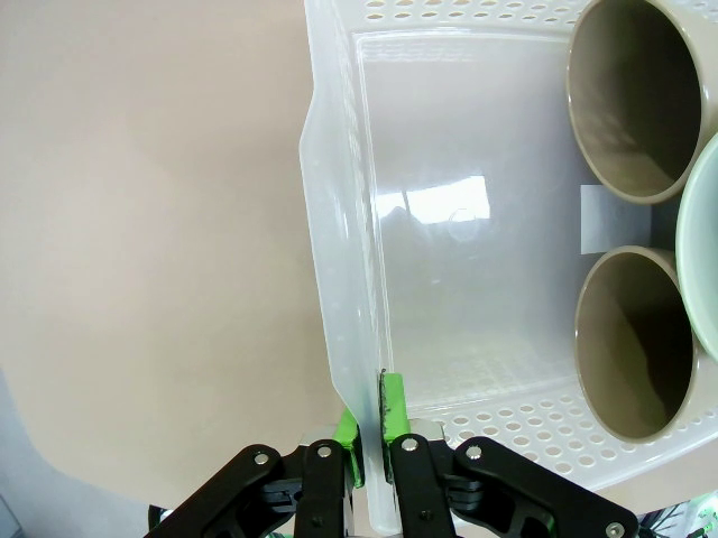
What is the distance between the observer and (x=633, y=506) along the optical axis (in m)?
0.25

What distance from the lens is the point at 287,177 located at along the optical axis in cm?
22.1

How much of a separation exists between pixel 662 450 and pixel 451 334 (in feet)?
0.45

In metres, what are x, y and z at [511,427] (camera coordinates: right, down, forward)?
(0.086, 0.086, 0.207)

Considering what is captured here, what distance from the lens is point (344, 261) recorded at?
11.2cm

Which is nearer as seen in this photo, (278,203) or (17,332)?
(278,203)

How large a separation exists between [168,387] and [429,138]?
0.25m

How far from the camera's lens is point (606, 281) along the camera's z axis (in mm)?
177

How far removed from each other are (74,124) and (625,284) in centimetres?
36.2

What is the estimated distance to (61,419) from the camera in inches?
12.27

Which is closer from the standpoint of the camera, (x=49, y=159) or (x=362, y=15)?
(x=362, y=15)

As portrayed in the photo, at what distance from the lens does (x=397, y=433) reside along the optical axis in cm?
10.7

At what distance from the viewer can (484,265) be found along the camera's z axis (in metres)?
0.21

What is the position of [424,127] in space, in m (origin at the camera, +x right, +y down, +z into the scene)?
(0.034, -0.076, 0.199)

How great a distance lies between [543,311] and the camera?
0.720 ft

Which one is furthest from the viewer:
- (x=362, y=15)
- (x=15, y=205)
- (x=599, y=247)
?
(x=15, y=205)

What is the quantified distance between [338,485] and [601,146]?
18.2 centimetres

